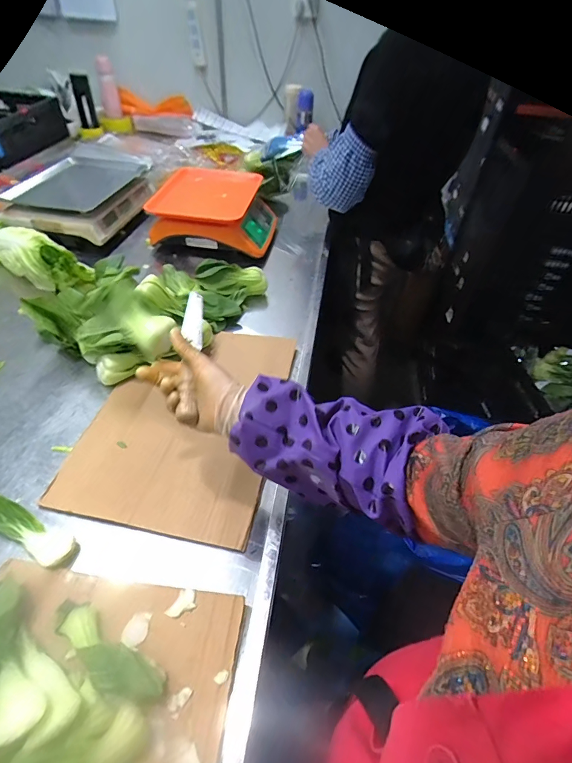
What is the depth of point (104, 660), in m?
0.389
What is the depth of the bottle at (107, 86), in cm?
151.5
